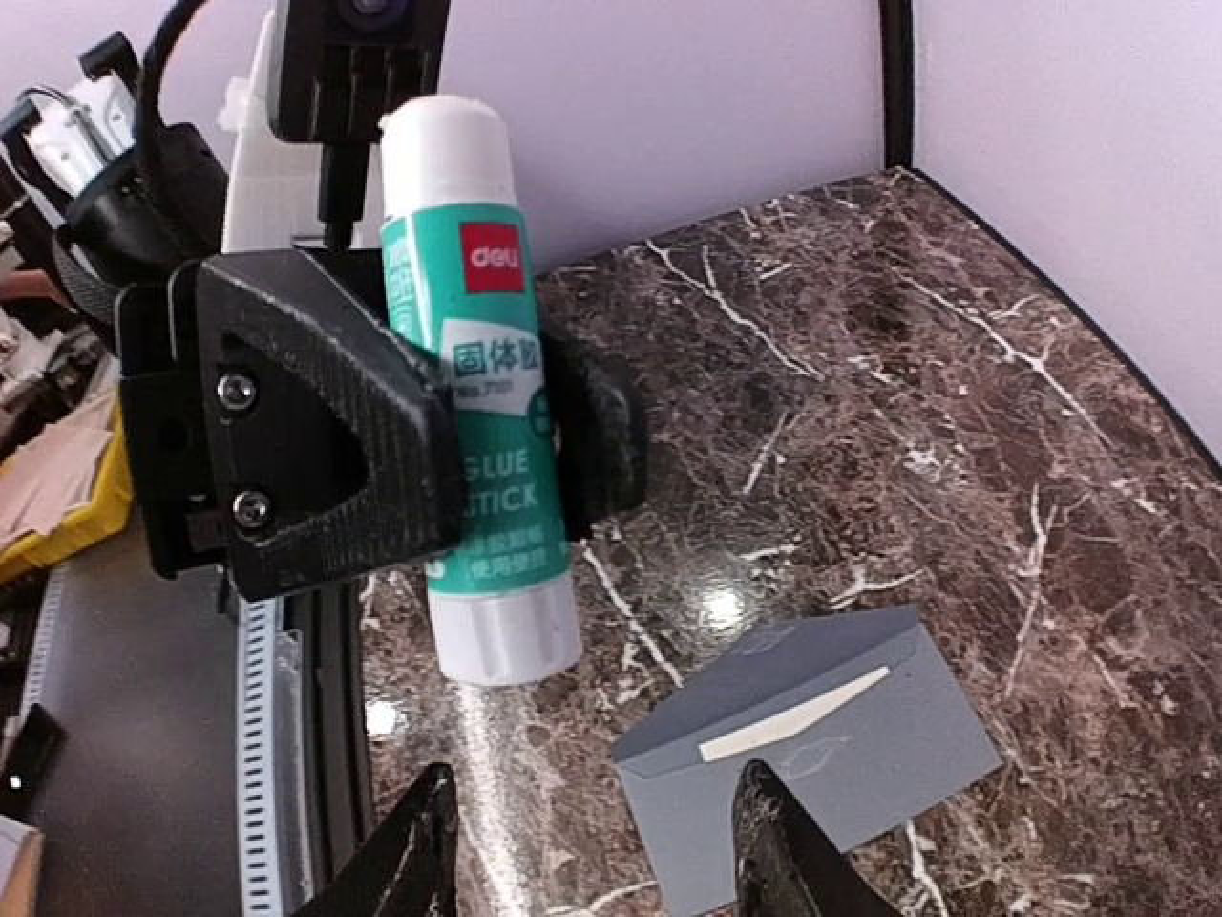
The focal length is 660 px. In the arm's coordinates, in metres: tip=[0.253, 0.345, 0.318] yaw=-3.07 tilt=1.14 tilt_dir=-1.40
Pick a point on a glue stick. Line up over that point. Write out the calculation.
Glue stick: at (455, 249)
Going straight down, the gripper lands at: (710, 872)
Offset right in the image ≈ -0.003 m
Offset up in the image ≈ 0.048 m
Image right, in the arm's axes = (cos(yaw), sin(yaw)) = (cos(-3.07), sin(-3.07)) = (-0.997, -0.072)
Image up, in the arm's axes = (-sin(yaw), cos(yaw)) = (0.072, -0.997)
Move = offset right × image right + offset up × image up = -0.003 × (-0.997, -0.072) + 0.048 × (0.072, -0.997) = (0.006, -0.048) m
Goal = tip + move = (0.253, 0.345) + (0.006, -0.048) = (0.259, 0.297) m
Length of the move = √(0.006² + (-0.048)²) = 0.048 m
Lined up to begin with (within 0.02 m)? 0.048 ≥ 0.02, so no
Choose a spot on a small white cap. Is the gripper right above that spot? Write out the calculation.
Small white cap: at (443, 142)
Going straight down, the gripper lands at: (710, 872)
Offset right in the image ≈ -0.003 m
Offset up in the image ≈ 0.060 m
Image right, in the arm's axes = (cos(yaw), sin(yaw)) = (cos(-3.07), sin(-3.07)) = (-0.997, -0.072)
Image up, in the arm's axes = (-sin(yaw), cos(yaw)) = (0.072, -0.997)
Move = offset right × image right + offset up × image up = -0.003 × (-0.997, -0.072) + 0.060 × (0.072, -0.997) = (0.007, -0.060) m
Goal = tip + move = (0.253, 0.345) + (0.007, -0.060) = (0.260, 0.285) m
Length of the move = √(0.007² + (-0.060)²) = 0.060 m
Lined up (within 0.02 m)? 0.060 ≥ 0.02, so no
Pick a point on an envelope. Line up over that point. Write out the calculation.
Envelope: at (850, 702)
Going straight down, the gripper lands at: (710, 872)
Offset right in the image ≈ 0.095 m
Offset up in the image ≈ 0.095 m
Image right, in the arm's axes = (cos(yaw), sin(yaw)) = (cos(-3.07), sin(-3.07)) = (-0.997, -0.072)
Image up, in the arm's axes = (-sin(yaw), cos(yaw)) = (0.072, -0.997)
Move = offset right × image right + offset up × image up = 0.095 × (-0.997, -0.072) + 0.095 × (0.072, -0.997) = (-0.088, -0.102) m
Goal = tip + move = (0.253, 0.345) + (-0.088, -0.102) = (0.165, 0.243) m
Length of the move = √((-0.088)² + (-0.102)²) = 0.135 m
Lined up to begin with (within 0.02 m)? 0.135 ≥ 0.02, so no
